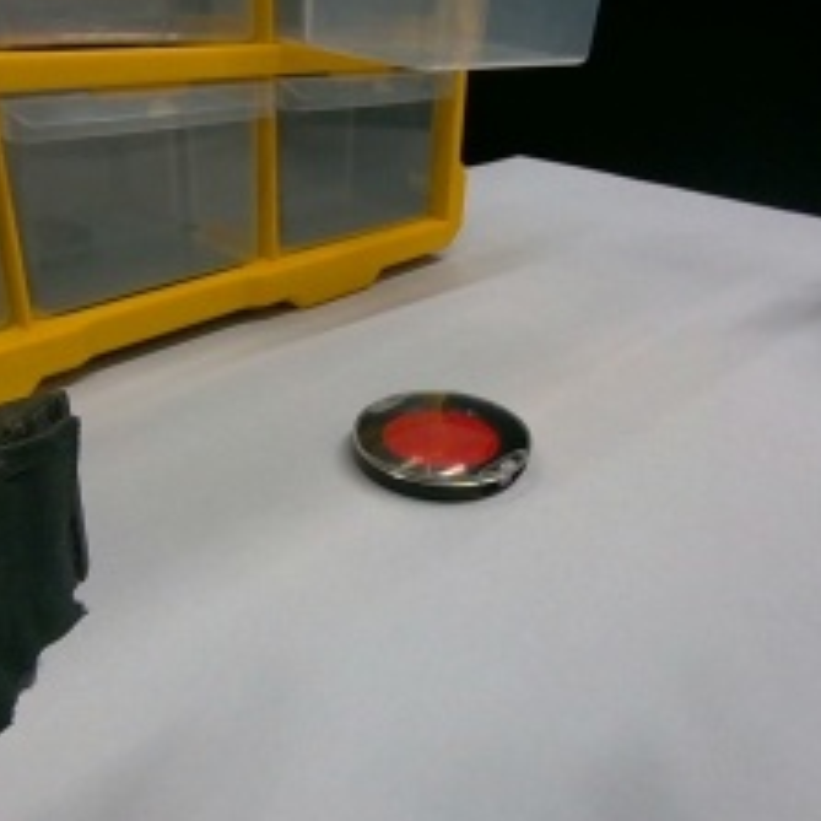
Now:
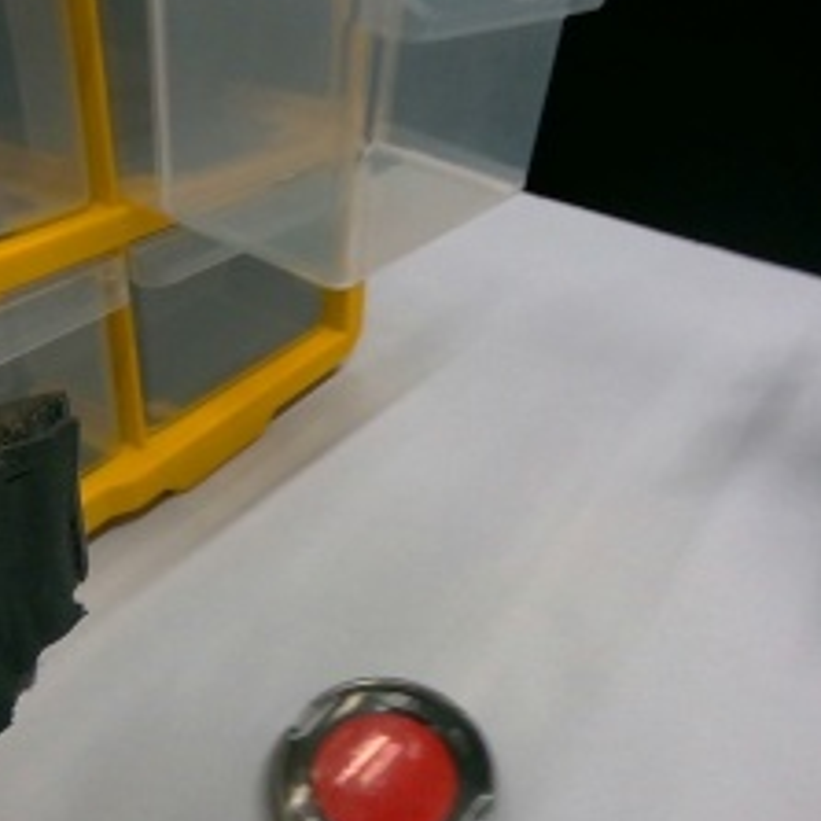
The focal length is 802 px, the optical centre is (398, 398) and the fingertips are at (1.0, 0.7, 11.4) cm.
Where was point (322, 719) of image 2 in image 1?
[394, 404]
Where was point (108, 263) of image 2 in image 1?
[262, 84]
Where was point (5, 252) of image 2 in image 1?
[192, 53]
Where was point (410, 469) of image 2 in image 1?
[490, 311]
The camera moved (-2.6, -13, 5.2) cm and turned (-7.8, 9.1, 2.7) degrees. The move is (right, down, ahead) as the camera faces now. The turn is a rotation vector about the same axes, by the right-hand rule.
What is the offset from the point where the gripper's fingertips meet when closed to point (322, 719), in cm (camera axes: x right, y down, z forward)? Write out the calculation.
Same point in image 1: (394, 404)
Lens distortion: small
Corrected for the turn = (394, 404) rotated by (7.8, -9.1, -2.7) degrees = (262, 297)
Disparity in y = 297 - 719 = -422 px
Pixels from centre = 297 - 398 = -101 px
Depth = (focal length * move down - pixels from centre * move ahead) / disparity = (802 * (-13) - (-101) * 5.2) / (-422) = (-10426 - (-525.2)) / (-422) = -9900.8 / (-422) = 23.5 cm
Right of the camera = (x - centre x) * depth / focal length = (322 - 398) * 23.5 / 802 = -2.2 cm
Down from the camera = (y - centre y) * depth / focal length = (719 - 398) * 23.5 / 802 = 9.4 cm
Offset = (right, down, depth) - fingertips = (-2.2, 9.4, 23.5) - (1.0, 0.7, 11.4) = (-3.2, 8.7, 12.1) cm
Would closing now pinch that exact spot? no
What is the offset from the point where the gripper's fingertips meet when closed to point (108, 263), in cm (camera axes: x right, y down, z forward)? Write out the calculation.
Same point in image 1: (262, 84)
Lens distortion: small
Corrected for the turn = (262, 84) rotated by (7.8, -9.1, -2.7) degrees = (92, -57)
Disparity in y = -57 - 263 = -320 px
Pixels from centre = -57 - 398 = -455 px
Depth = (focal length * move down - pixels from centre * move ahead) / disparity = (802 * (-13) - (-455) * 5.2) / (-320) = (-10426 - (-2366)) / (-320) = -8060 / (-320) = 25.2 cm
Right of the camera = (x - centre x) * depth / focal length = (108 - 398) * 25.2 / 802 = -9.1 cm
Down from the camera = (y - centre y) * depth / focal length = (263 - 398) * 25.2 / 802 = -4.2 cm
Offset = (right, down, depth) - fingertips = (-9.1, -4.2, 25.2) - (1.0, 0.7, 11.4) = (-10.1, -4.9, 13.8) cm
Would closing now pinch that exact spot? no
